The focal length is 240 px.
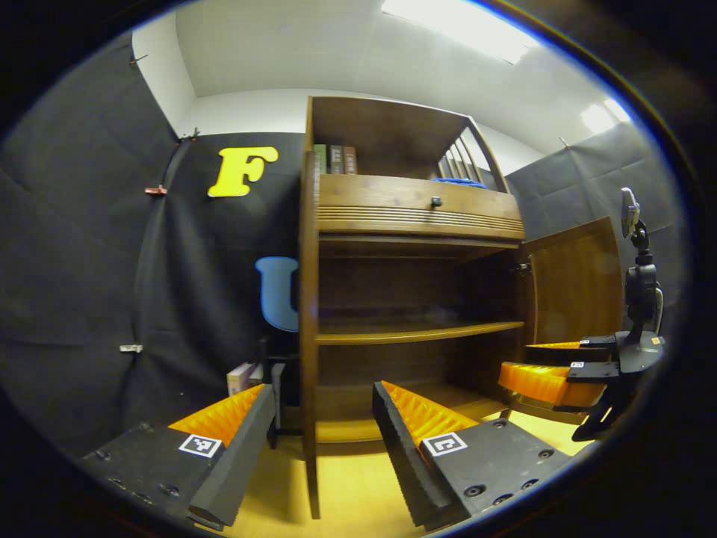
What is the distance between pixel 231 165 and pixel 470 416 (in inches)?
52.66

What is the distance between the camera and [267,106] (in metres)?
1.012

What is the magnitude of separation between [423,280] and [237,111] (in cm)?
139.2

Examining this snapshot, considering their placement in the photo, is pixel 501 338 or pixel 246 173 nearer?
pixel 501 338

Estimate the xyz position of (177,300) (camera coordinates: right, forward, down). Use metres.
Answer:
(-0.676, 0.705, 0.134)

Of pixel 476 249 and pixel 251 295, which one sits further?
pixel 251 295

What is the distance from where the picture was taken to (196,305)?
736mm

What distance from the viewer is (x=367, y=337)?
443mm

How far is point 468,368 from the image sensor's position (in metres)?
0.724

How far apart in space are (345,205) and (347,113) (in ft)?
1.678

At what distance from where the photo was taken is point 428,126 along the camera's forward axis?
73.8 centimetres

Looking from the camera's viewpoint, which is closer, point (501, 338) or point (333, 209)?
point (333, 209)

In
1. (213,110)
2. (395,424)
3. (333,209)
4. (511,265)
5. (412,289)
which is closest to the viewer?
(395,424)

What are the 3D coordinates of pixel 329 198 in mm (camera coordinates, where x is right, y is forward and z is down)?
(-56, 473, -166)

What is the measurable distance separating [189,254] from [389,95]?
177.9 centimetres

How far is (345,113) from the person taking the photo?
672mm

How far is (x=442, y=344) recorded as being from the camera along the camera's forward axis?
32.83 inches

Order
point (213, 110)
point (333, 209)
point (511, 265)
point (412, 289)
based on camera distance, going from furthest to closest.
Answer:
1. point (213, 110)
2. point (412, 289)
3. point (511, 265)
4. point (333, 209)

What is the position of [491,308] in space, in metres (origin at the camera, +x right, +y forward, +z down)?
(0.420, 0.659, 0.134)

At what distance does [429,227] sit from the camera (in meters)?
0.488

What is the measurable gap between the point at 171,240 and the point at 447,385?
122.7 centimetres

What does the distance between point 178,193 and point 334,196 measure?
77.0 cm

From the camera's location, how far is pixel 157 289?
26.03 inches
